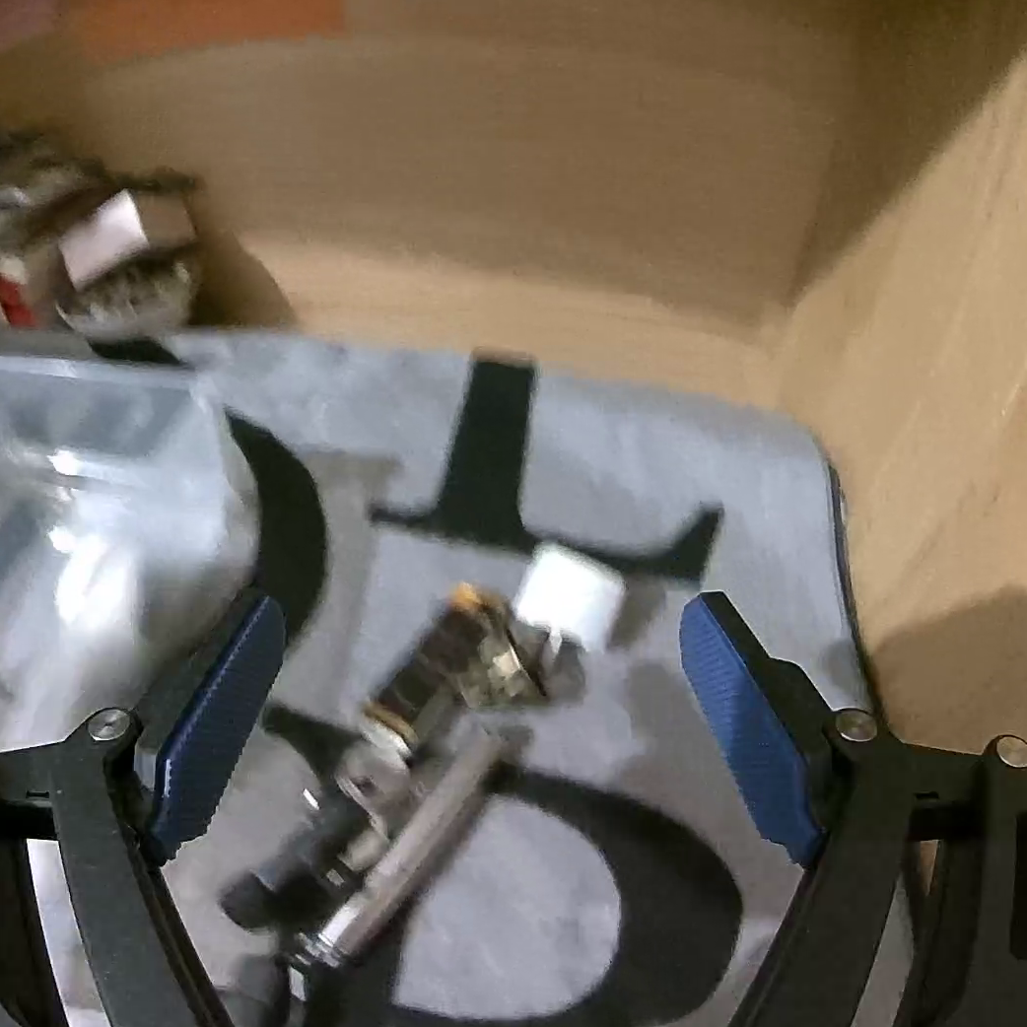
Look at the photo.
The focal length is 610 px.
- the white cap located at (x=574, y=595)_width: 4.0 centimetres
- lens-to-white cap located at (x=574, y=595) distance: 22.6 centimetres
